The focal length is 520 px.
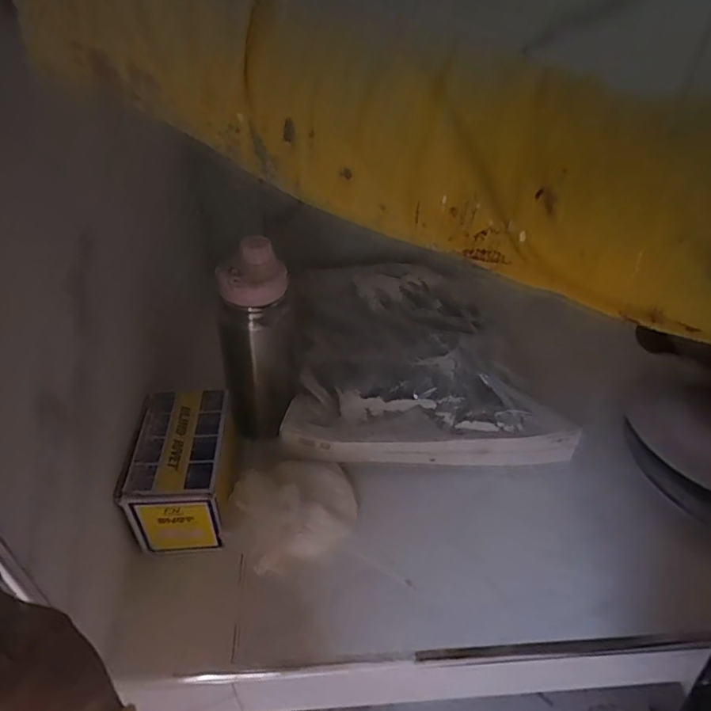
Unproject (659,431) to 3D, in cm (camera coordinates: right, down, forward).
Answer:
(36.5, 9.1, 62.0)

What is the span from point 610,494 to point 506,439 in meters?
0.137

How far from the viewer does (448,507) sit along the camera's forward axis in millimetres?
577

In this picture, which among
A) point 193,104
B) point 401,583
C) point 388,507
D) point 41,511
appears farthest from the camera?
point 388,507

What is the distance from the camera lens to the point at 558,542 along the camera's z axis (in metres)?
0.558

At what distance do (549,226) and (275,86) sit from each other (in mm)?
124

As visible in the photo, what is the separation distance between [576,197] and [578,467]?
1.570 ft

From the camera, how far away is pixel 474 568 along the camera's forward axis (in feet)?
1.740

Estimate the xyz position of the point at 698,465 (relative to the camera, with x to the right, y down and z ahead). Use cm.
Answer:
(39.8, 12.8, 59.9)

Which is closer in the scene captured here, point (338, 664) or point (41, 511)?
point (41, 511)

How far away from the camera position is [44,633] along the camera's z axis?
0.795 ft

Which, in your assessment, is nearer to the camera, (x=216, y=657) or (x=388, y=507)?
(x=216, y=657)

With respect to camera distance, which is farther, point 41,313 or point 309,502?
point 309,502

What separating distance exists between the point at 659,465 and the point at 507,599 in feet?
0.824

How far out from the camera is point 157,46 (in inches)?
8.36

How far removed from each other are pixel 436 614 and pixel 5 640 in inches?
14.40

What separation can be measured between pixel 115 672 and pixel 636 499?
54.6 centimetres

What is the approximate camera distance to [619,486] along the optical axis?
59.0 cm

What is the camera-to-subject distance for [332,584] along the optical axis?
49.1cm

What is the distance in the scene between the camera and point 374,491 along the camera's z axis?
1.873ft

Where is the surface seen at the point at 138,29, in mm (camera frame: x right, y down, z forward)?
(-88, -133, 211)

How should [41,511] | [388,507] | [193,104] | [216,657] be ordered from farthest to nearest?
[388,507]
[216,657]
[41,511]
[193,104]

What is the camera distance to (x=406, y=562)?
0.521m
